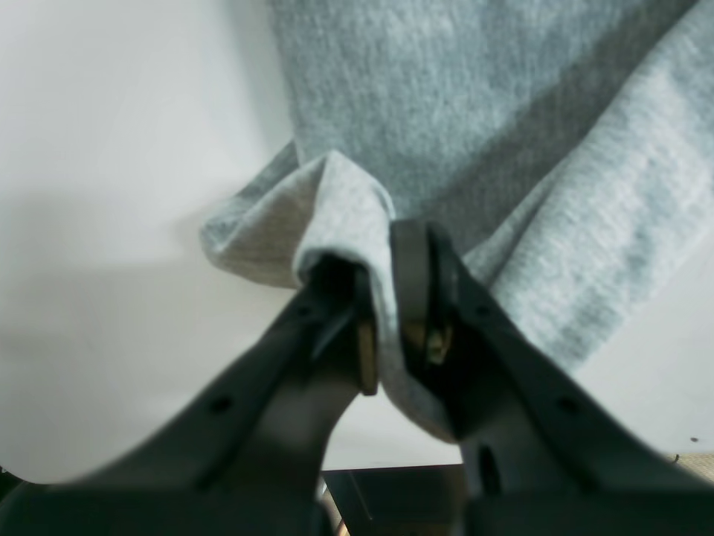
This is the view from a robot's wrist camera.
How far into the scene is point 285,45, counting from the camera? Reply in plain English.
Point 285,45 has a depth from the camera of 13.0 cm.
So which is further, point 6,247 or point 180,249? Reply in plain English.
Comparing how far point 6,247 and point 180,249 are from the camera, the farther is point 6,247.
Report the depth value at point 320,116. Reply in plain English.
In this image, the depth of point 320,116 is roughly 13.6 cm.
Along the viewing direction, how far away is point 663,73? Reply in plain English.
As far as I can tell, point 663,73 is 10.7 cm from the camera.
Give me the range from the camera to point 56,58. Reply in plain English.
The z-distance from the camera to point 56,58 is 17.4 cm.
